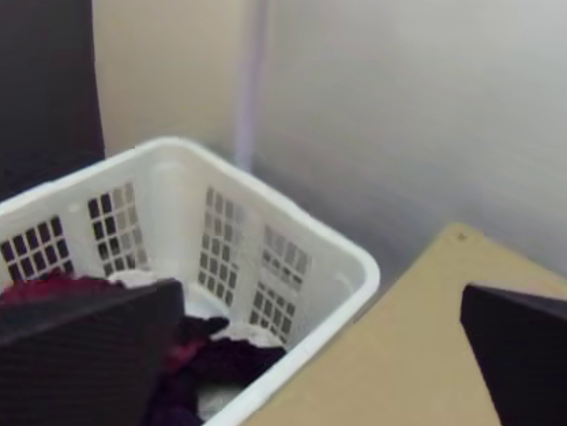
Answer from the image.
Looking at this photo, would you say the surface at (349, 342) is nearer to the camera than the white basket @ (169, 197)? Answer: yes
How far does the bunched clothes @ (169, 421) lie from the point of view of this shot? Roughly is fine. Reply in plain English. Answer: The z-distance from the camera to the bunched clothes @ (169, 421) is 19 in.
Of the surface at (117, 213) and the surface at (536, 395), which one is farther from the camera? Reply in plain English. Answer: Between the surface at (536, 395) and the surface at (117, 213), the one lying at greater depth is the surface at (117, 213).
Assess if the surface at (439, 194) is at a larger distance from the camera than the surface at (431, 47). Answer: yes
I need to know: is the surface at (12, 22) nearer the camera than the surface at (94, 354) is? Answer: no
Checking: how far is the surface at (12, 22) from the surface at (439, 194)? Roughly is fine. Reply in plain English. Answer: The 3D distance between the surface at (12, 22) and the surface at (439, 194) comes to 39 in.
